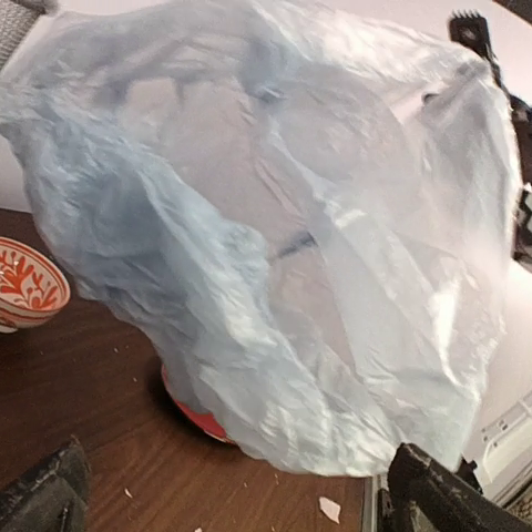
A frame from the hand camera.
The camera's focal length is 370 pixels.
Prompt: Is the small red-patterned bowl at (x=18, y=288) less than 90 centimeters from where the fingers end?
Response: Yep.

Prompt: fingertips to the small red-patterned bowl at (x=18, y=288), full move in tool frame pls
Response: 23.7 centimeters to the left, 7.0 centimeters down, 25.3 centimeters forward.

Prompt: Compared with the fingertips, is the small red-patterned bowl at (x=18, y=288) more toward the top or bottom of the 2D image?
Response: Top.

